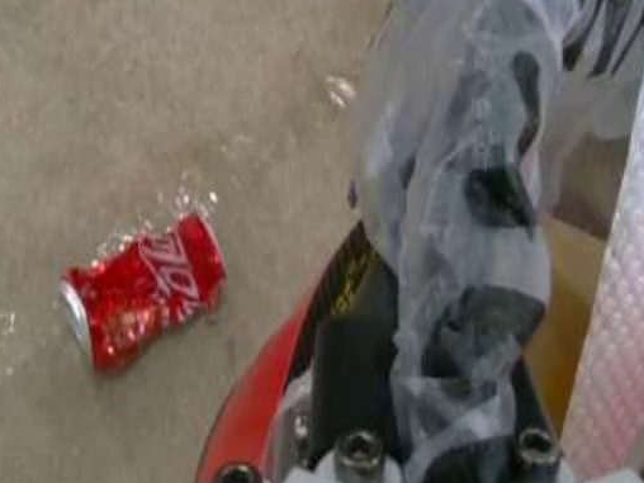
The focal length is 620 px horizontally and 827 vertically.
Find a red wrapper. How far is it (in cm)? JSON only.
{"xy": [148, 289], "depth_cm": 49.3}
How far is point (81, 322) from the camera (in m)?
0.451
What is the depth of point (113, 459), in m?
0.465
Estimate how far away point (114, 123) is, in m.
0.576
